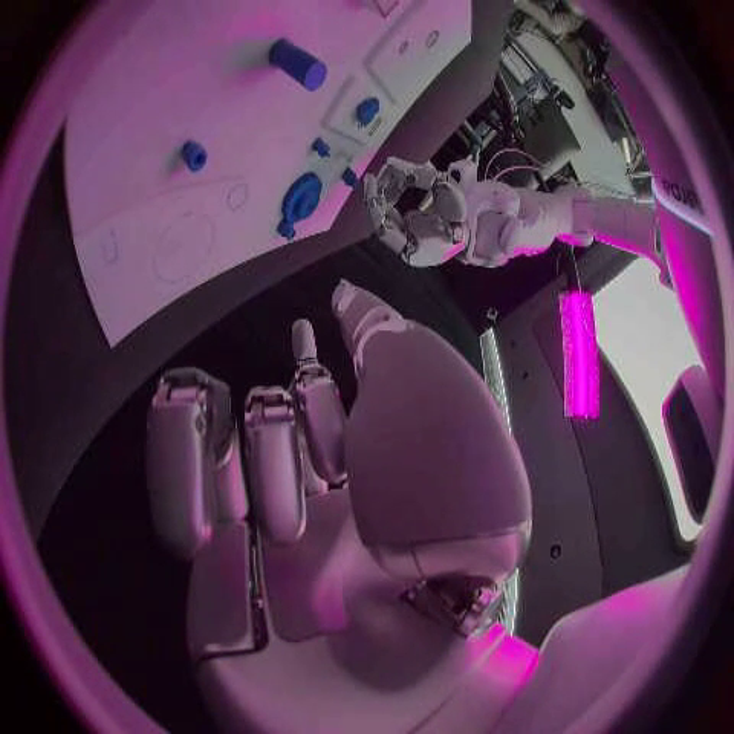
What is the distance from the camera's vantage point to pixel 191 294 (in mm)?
191

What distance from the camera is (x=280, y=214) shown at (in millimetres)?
230

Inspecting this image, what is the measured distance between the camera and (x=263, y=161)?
0.464 ft

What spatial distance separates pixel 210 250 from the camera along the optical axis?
0.543ft

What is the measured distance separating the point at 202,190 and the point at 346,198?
0.953ft

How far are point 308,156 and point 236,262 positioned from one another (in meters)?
0.14

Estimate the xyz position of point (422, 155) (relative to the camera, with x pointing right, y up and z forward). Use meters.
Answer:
(0.171, 0.477, 0.445)

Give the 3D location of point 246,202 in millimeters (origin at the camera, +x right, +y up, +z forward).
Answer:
(-117, 135, 165)

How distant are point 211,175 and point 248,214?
0.270 feet

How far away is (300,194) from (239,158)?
10.5cm

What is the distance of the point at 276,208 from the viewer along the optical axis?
8.37 inches

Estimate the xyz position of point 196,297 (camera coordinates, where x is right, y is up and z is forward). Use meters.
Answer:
(-0.207, 0.070, 0.203)

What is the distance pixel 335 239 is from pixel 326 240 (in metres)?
0.05

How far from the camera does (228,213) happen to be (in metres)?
0.15

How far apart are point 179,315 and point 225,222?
0.11m

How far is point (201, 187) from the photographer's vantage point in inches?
4.23

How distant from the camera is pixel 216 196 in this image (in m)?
0.13

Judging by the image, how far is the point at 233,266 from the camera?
232mm
